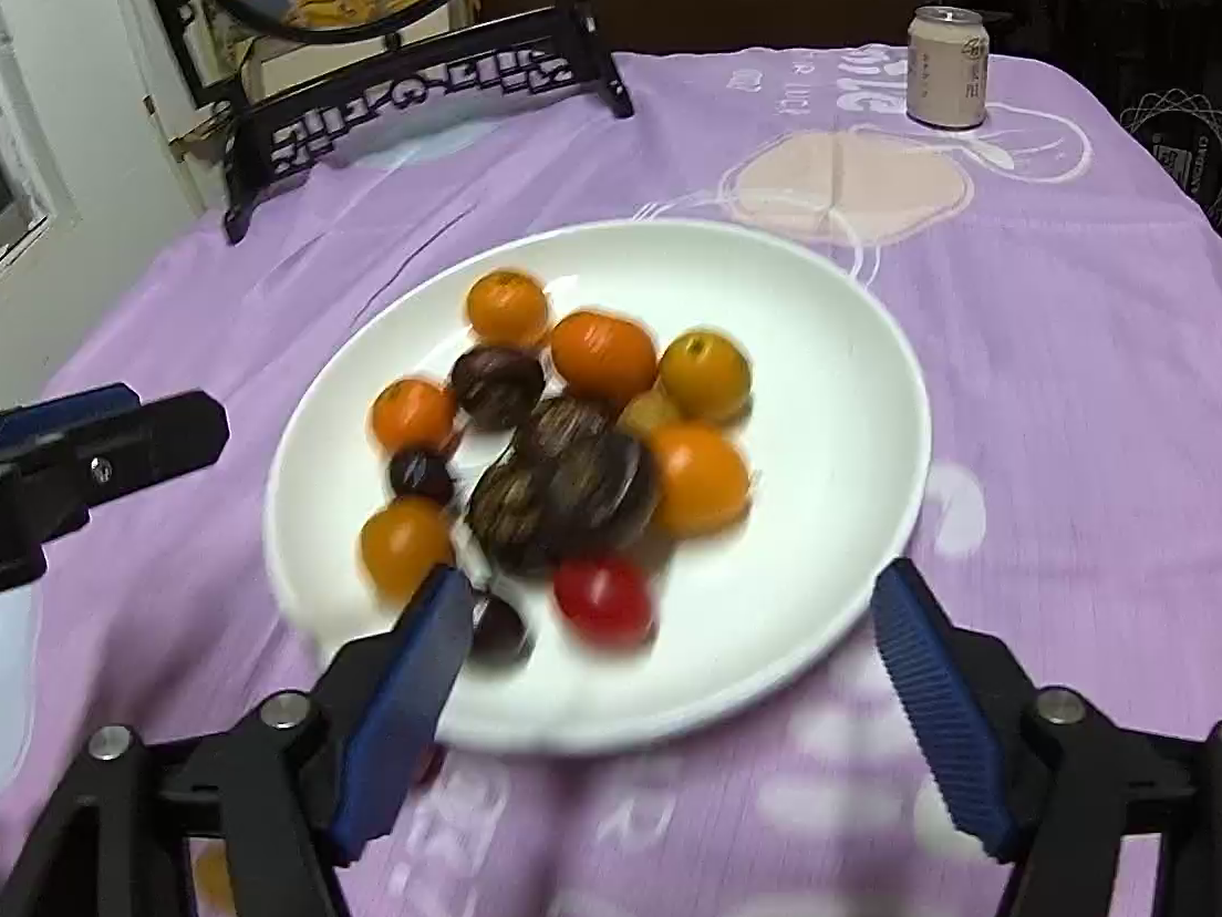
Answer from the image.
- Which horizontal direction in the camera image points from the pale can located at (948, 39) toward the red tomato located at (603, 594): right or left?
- left
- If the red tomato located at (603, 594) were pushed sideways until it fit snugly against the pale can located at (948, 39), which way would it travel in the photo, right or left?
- right
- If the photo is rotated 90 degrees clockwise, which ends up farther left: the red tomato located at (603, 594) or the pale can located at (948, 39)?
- the red tomato
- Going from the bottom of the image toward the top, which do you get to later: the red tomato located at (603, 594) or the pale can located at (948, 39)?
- the pale can
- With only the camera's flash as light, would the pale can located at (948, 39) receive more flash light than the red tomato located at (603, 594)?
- no
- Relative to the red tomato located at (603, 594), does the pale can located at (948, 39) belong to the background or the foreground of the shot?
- the background
